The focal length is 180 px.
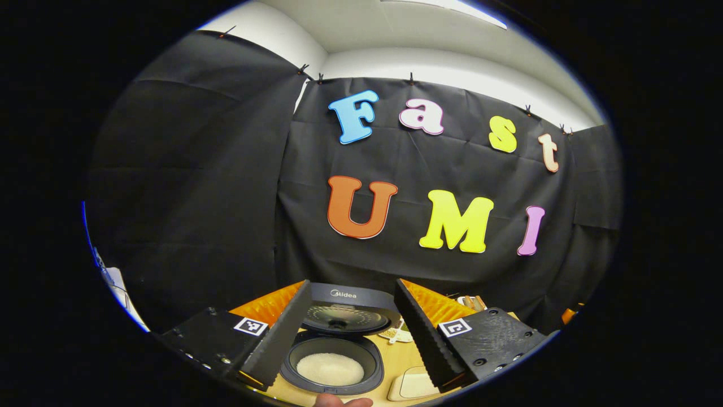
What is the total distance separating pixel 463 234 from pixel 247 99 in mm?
1173

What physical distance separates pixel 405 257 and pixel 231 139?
36.41 inches

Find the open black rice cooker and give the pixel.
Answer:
[332,362]

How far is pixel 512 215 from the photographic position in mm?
648

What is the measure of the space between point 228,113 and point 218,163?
0.746 feet

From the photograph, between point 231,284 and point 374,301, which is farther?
point 231,284

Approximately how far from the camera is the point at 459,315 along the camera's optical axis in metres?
0.08

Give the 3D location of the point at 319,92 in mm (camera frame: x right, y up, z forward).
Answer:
(-226, 728, 815)

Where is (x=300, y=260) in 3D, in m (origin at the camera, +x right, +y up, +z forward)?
(-0.295, -0.309, 0.828)

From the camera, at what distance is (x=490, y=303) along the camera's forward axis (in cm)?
61.8

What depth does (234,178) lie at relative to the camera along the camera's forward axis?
0.58 metres

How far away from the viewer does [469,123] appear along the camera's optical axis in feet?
2.30

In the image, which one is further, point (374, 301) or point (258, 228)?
point (258, 228)

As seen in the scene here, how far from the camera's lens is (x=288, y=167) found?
798 millimetres

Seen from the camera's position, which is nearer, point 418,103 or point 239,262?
point 239,262

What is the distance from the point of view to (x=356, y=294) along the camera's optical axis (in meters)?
0.22

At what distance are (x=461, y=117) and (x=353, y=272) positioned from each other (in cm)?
101.9

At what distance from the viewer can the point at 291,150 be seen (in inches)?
31.42
